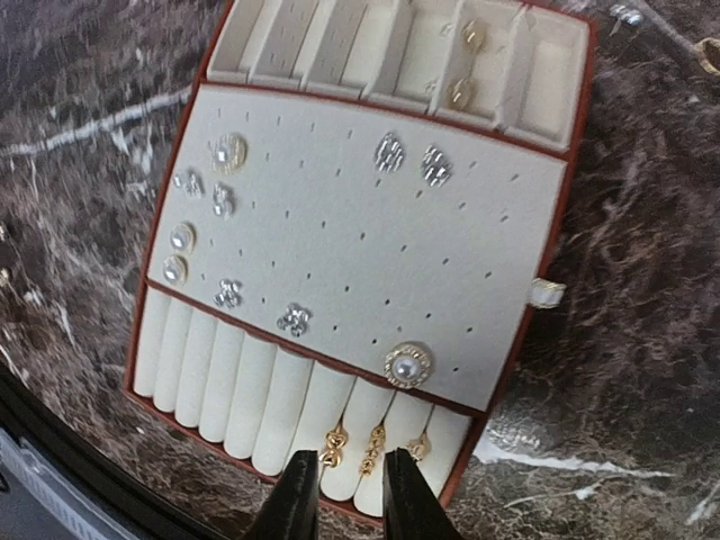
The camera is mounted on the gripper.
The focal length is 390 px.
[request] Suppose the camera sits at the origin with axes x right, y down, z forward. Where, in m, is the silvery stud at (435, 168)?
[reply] (0.028, -0.034, 0.121)
